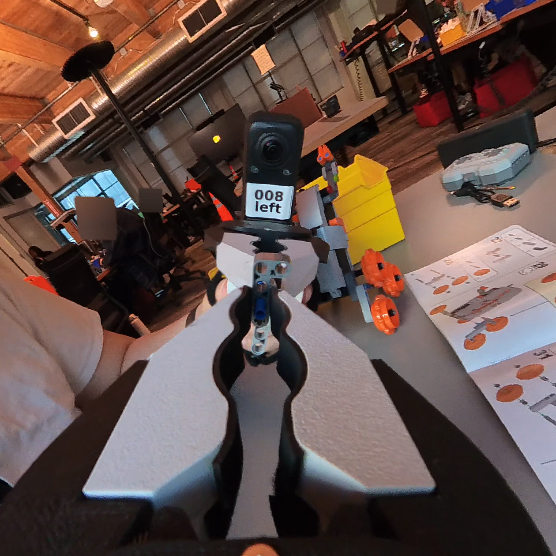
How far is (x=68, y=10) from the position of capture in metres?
4.916

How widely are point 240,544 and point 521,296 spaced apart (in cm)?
30.9

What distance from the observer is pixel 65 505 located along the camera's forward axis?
0.183 ft

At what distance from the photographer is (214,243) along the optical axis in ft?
0.756

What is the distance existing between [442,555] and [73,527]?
59 millimetres

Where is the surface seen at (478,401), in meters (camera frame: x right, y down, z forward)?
(0.137, 0.087, 0.239)

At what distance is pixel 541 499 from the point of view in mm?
173

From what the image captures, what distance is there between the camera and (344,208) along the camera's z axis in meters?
0.496

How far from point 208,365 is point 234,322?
2.2 centimetres

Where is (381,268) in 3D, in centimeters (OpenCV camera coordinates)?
(10.3, -0.6, 36.4)

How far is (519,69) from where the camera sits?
3.237 metres

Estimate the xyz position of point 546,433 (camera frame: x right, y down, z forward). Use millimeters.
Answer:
(152, 89, 197)

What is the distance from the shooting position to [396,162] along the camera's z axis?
12.734 feet

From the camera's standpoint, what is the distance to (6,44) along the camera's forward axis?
14.083 feet

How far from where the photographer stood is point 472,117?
370.2 cm
